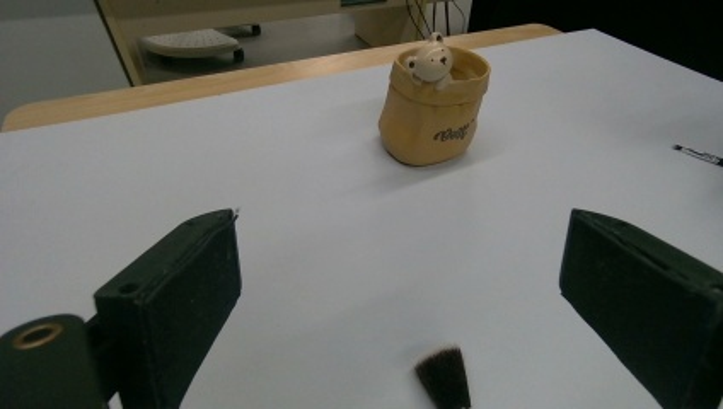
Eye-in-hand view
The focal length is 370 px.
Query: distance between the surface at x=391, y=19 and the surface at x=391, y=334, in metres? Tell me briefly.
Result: Straight line: 1.833 m.
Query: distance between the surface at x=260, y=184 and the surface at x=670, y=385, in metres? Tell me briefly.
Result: Straight line: 0.273 m.
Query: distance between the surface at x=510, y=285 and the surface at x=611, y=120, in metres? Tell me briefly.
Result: Straight line: 0.273 m.
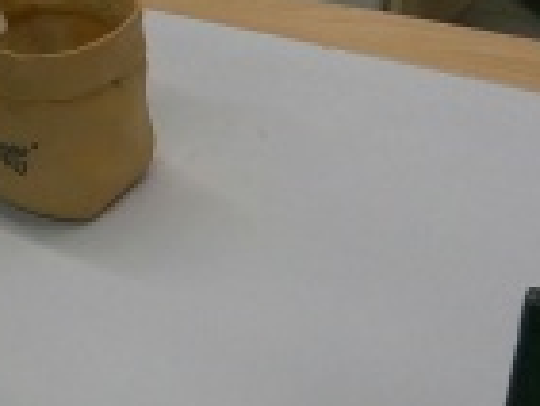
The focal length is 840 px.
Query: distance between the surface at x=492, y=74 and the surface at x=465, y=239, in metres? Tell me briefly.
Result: Straight line: 0.173 m.
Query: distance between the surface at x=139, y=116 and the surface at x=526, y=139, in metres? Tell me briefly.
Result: Straight line: 0.169 m.
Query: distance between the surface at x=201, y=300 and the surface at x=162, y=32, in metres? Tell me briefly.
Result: Straight line: 0.229 m.
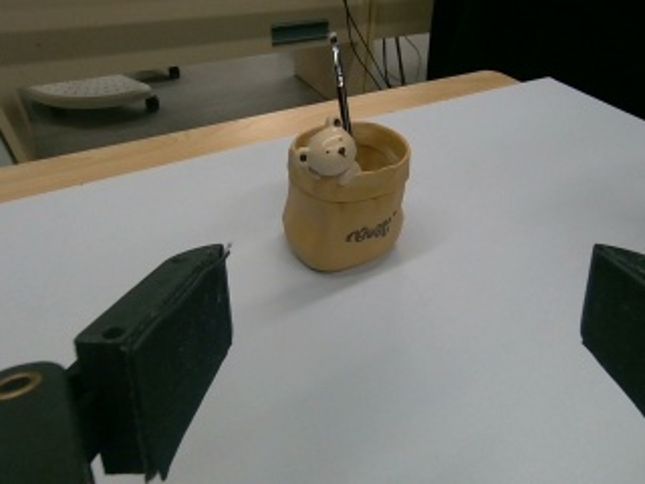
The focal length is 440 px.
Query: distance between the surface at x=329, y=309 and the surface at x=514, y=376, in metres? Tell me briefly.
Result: Straight line: 0.116 m.
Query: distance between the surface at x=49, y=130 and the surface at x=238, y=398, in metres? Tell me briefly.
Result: Straight line: 1.842 m.
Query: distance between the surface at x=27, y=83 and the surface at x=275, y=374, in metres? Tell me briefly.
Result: Straight line: 1.348 m.
